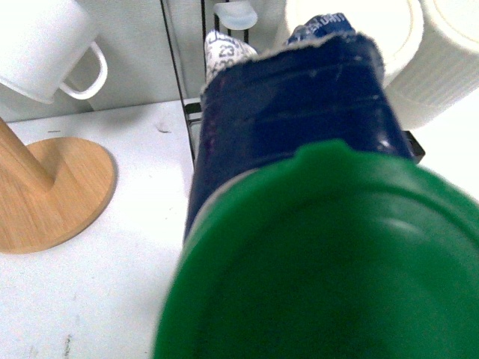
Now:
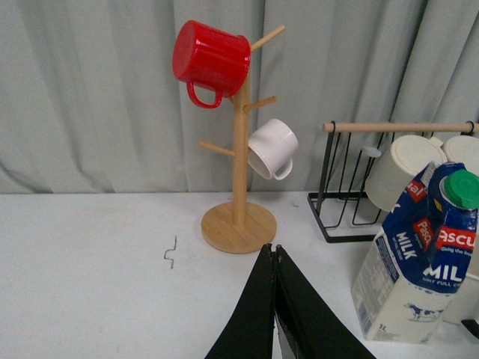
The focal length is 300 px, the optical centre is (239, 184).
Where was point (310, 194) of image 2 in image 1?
[186, 107]
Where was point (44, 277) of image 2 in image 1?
out of view
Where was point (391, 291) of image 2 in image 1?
out of view
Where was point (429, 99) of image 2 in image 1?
out of view
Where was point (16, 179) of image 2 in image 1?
out of view
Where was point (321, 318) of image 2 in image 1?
on the gripper
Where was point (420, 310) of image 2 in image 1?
out of view
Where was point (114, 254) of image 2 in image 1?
out of view
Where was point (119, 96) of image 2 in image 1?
out of view
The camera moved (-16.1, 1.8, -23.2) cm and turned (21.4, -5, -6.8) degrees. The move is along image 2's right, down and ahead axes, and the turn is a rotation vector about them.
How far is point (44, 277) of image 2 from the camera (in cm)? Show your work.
In image 1: out of view, so can't triangulate
Estimated depth ≈ 41.2 cm
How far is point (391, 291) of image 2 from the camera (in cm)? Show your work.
In image 1: out of view, so can't triangulate
Estimated depth ≈ 29.7 cm
